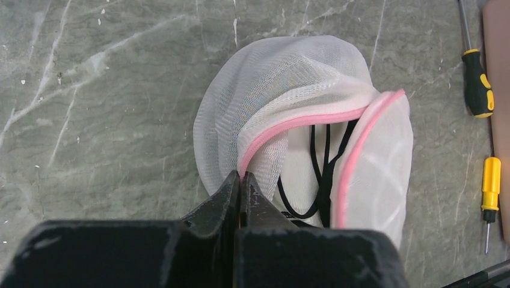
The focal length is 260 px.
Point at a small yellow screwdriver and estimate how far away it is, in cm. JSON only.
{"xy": [493, 163], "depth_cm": 39.6}
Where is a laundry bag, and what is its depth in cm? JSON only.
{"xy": [298, 124], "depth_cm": 13.8}
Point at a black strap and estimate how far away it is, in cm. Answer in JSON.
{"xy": [321, 205], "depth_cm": 17.6}
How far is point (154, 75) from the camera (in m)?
0.209
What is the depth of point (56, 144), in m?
0.179
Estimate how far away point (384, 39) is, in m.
0.326
